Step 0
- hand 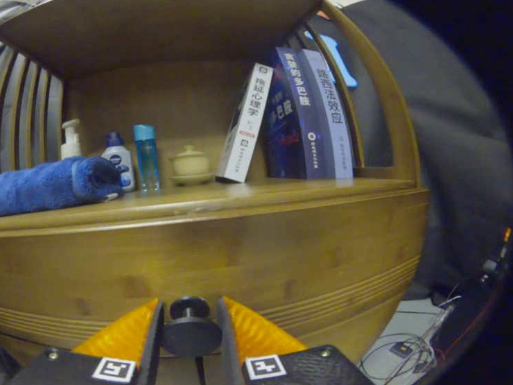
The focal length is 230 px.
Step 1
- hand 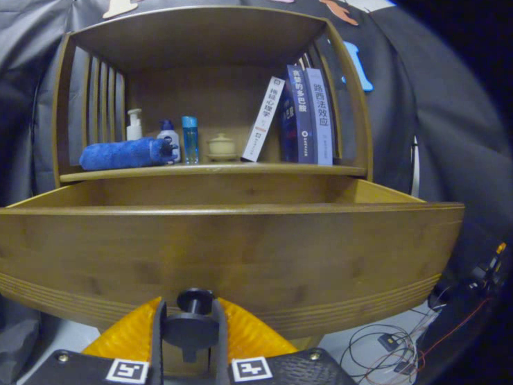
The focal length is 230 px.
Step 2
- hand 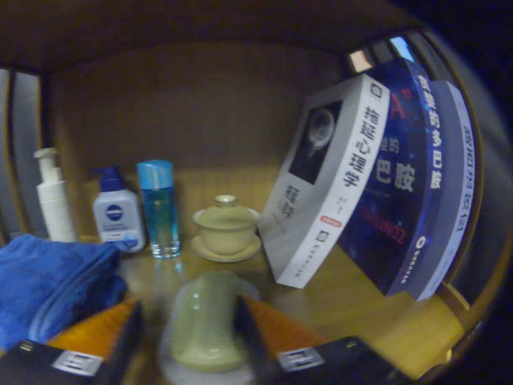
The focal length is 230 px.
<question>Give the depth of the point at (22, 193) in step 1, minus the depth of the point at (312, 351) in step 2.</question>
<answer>38.0 centimetres</answer>
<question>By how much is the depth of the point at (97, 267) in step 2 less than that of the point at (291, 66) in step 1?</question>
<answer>30.9 centimetres</answer>
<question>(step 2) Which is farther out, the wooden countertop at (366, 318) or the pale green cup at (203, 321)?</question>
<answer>the wooden countertop</answer>
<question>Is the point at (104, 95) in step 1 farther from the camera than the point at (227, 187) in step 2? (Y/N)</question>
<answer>Y</answer>
